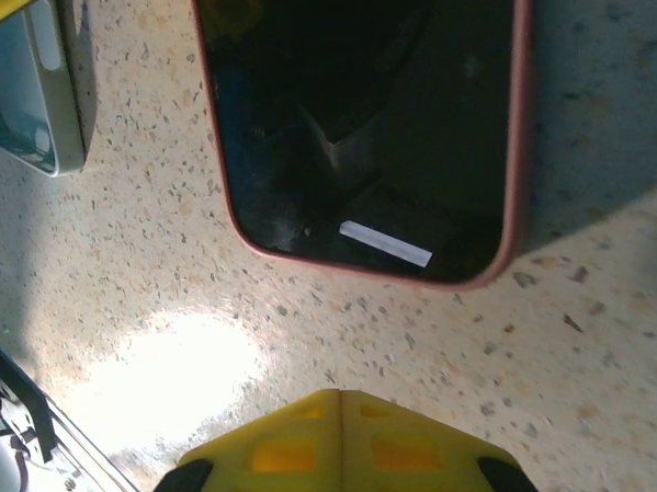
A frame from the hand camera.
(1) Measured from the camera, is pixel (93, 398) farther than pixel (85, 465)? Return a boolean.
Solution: false
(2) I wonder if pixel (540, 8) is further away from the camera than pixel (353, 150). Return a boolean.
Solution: false
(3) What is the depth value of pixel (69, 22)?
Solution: 15 cm
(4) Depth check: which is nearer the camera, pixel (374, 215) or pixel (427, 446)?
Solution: pixel (427, 446)
